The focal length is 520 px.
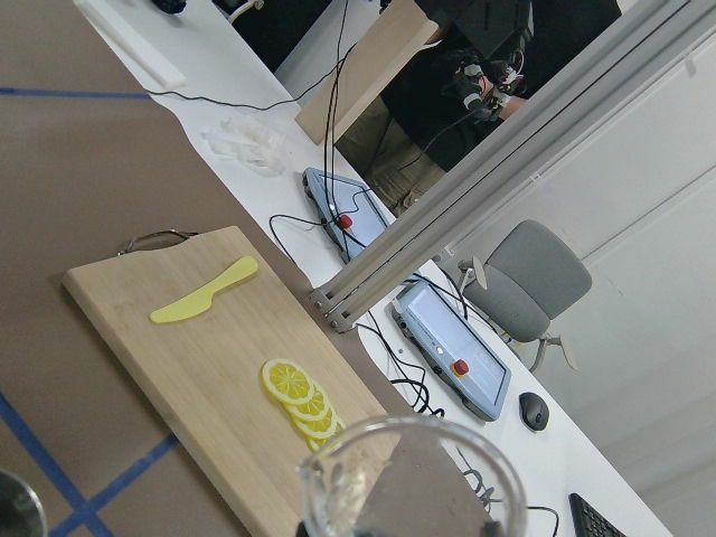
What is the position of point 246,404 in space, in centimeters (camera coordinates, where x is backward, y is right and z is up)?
(-48.7, -10.6, -12.9)

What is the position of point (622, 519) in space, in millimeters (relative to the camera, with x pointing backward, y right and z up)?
(-1165, 595, -572)

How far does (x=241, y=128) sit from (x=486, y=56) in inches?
21.19

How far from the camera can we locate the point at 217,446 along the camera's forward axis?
437 millimetres

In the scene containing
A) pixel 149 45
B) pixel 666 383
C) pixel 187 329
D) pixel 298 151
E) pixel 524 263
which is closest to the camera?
pixel 187 329

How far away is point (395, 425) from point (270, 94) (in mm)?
1245

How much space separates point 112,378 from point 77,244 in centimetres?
14.4

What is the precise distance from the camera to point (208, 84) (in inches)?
43.64

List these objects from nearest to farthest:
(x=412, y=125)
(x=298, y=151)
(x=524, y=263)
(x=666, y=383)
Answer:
1. (x=298, y=151)
2. (x=412, y=125)
3. (x=524, y=263)
4. (x=666, y=383)

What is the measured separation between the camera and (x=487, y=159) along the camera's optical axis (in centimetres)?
55.2

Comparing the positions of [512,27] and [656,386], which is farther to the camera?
[656,386]

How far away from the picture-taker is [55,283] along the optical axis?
1.474 feet

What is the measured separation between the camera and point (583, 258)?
7.819ft

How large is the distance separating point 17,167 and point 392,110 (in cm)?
120.8

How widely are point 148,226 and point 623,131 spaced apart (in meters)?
2.157

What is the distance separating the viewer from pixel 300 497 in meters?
0.470

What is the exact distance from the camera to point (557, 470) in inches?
43.34

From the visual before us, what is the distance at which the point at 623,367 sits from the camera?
96.50 inches

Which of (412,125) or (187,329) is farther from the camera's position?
(412,125)

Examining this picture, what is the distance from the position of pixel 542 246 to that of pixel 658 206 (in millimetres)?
593

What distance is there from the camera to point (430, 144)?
60.82 inches

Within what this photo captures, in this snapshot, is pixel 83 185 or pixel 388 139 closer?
pixel 83 185

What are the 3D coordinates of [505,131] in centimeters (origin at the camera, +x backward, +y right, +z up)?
(-53.8, 15.2, 14.1)
